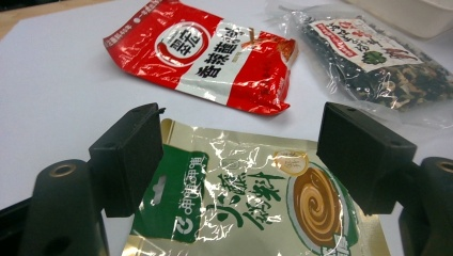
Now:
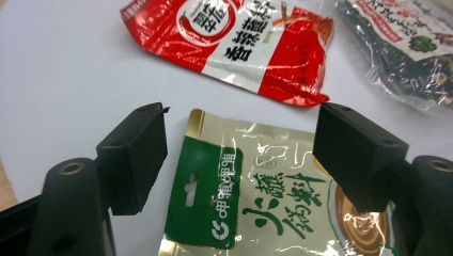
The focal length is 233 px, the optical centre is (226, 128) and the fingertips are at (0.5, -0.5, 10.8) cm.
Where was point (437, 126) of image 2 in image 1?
[394, 127]
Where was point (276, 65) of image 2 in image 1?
[242, 80]
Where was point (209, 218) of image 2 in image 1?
[175, 214]
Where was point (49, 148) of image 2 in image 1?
[32, 158]
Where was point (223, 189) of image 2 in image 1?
[189, 189]
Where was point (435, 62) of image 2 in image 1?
[384, 72]
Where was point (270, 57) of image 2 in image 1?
[237, 73]
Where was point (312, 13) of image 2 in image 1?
[277, 36]
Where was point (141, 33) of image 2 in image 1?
[122, 58]
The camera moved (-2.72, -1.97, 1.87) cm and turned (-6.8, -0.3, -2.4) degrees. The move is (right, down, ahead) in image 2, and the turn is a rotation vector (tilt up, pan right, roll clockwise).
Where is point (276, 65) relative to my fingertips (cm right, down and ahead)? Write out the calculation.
Same point in image 1: (242, 80)
Lens distortion: small
Without the rotation = (242, 80) rotated by (6.8, 0.3, 2.4) degrees = (246, 51)
Parallax in x = 246 - 276 = -30 px
Pixels from centre = 246 - 226 = 20 px
Depth = (focal length × move right - pixels from centre × move ahead) / parallax = (233 × (-2.72) - 20 × 1.87) / (-30) = (-633.76 - 37.4) / (-30) = -671.16 / (-30) = 22.4 cm
Right of the camera = (x - centre x) × depth / focal length = (276 - 226) × 22.4 / 233 = 4.8 cm
Down from the camera = (y - centre y) × depth / focal length = (65 - 128) × 22.4 / 233 = -6.1 cm
Offset = (right, down, depth) - fingertips = (4.8, -6.1, 22.4) - (0.5, -0.5, 10.8) = (4.3, -5.6, 11.6) cm
Between the fingers? no
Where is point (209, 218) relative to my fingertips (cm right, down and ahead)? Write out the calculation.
Same point in image 1: (175, 214)
Lens distortion: small
Without the rotation = (175, 214) rotated by (6.8, 0.3, 2.4) degrees = (175, 182)
Parallax in y = 182 - 218 = -36 px
Pixels from centre = 182 - 128 = 54 px
Depth = (focal length × move down - pixels from centre × move ahead) / parallax = (233 × (-1.97) - 54 × 1.87) / (-36) = (-459.01 - 100.98) / (-36) = -559.99 / (-36) = 15.6 cm
Right of the camera = (x - centre x) × depth / focal length = (209 - 226) × 15.6 / 233 = -1.1 cm
Down from the camera = (y - centre y) × depth / focal length = (218 - 128) × 15.6 / 233 = 6.0 cm
Offset = (right, down, depth) - fingertips = (-1.1, 6.0, 15.6) - (0.5, -0.5, 10.8) = (-1.6, 6.5, 4.8) cm
Between the fingers? no
